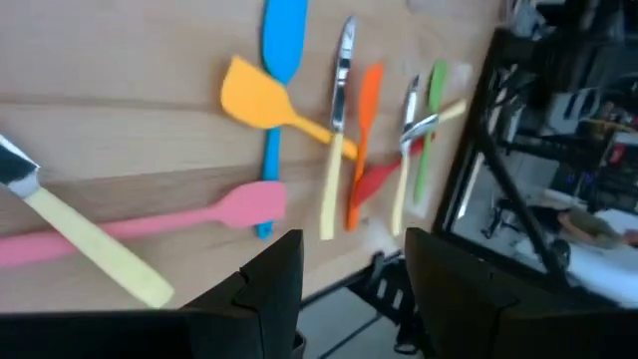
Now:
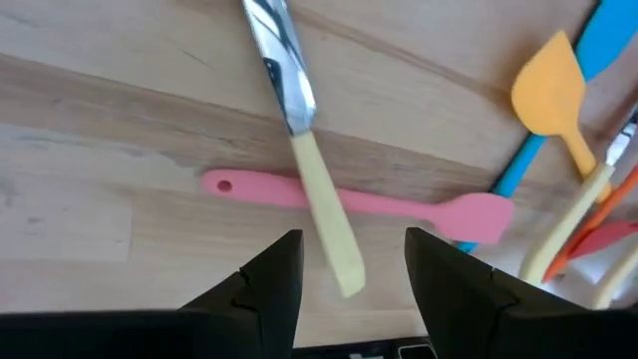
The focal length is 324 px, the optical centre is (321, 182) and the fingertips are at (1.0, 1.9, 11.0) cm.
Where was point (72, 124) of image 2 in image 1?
out of view
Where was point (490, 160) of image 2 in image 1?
[248, 156]
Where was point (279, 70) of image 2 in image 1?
out of view
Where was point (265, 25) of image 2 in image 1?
out of view
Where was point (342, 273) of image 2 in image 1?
[141, 290]
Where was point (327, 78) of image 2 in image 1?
[45, 138]
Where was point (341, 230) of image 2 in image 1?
[120, 257]
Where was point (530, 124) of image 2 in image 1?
[255, 123]
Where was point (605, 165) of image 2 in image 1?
[334, 132]
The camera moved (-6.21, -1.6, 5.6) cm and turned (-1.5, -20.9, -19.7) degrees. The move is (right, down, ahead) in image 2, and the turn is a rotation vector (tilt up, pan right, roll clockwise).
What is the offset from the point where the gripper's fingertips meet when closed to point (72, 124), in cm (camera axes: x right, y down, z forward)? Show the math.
Same point in image 1: out of view, so can't triangulate
Estimated depth ≈ 12.3 cm
Right of the camera ≈ -9.6 cm
Down from the camera ≈ -2.3 cm
Offset = (right, down, depth) - fingertips = (-9.6, -2.3, 12.3) - (1.0, 1.9, 11.0) = (-10.6, -4.2, 1.3) cm
Between the fingers? no
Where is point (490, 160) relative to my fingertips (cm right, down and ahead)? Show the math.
Same point in image 1: (248, 156)
Lens distortion: small
With the camera's turn undone = (248, 156) rotated by (1.5, 20.9, 19.7) degrees = (380, 145)
Shift in x = 380 - 490 = -110 px
Pixels from centre = 380 - 321 = 59 px
Depth = (focal length · move right - pixels from centre · move ahead) / shift = (324 · (-6.21) - 59 · 5.6) / (-110) = (-2012.04 - 330.4) / (-110) = -2342.44 / (-110) = 21.3 cm
Right of the camera = (x - centre x) · depth / focal length = (490 - 321) · 21.3 / 324 = 11.1 cm
Down from the camera = (y - centre y) · depth / focal length = (160 - 182) · 21.3 / 324 = -1.4 cm
Offset = (right, down, depth) - fingertips = (11.1, -1.4, 21.3) - (1.0, 1.9, 11.0) = (10.1, -3.3, 10.3) cm
Between the fingers? no
